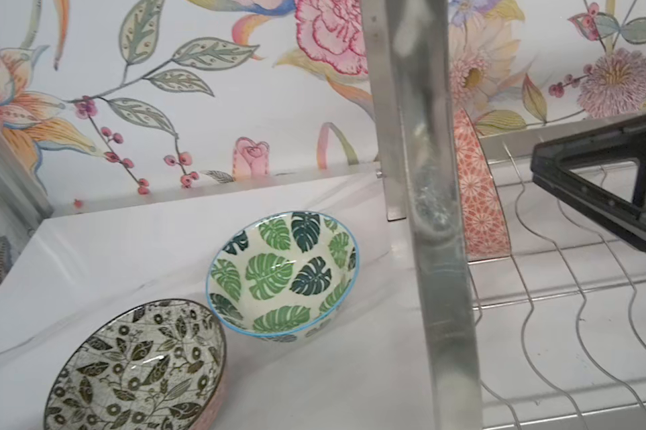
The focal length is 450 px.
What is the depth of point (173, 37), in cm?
46.6
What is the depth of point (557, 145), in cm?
24.5
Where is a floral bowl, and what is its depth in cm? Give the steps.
Location: (284, 269)
Edge pixels: (232, 237), (336, 310)
Apparent size = √((336 - 232)² + (310 - 237)²) = 127 px
Actual size ≈ 10.7 cm
Distance = focal length × actual size / apparent size = 450 × 10.7 / 127 = 37.9 cm
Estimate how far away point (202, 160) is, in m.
0.554
